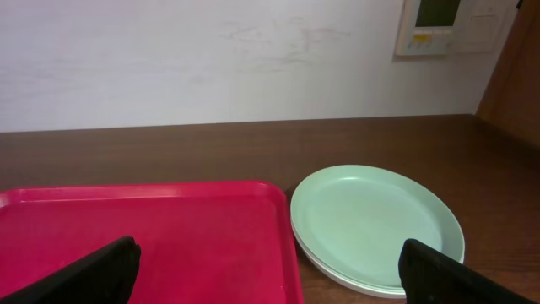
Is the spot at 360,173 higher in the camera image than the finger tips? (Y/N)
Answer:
Y
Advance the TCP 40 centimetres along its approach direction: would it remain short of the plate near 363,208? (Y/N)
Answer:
N
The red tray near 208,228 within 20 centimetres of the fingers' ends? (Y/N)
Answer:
N
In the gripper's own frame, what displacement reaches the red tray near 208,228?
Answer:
left: 7.3 centimetres, down: 15.4 centimetres, forward: 19.3 centimetres
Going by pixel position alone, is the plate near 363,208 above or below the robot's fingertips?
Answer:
above
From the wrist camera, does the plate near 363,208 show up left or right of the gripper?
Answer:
right
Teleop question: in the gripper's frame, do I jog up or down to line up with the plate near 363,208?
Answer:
down
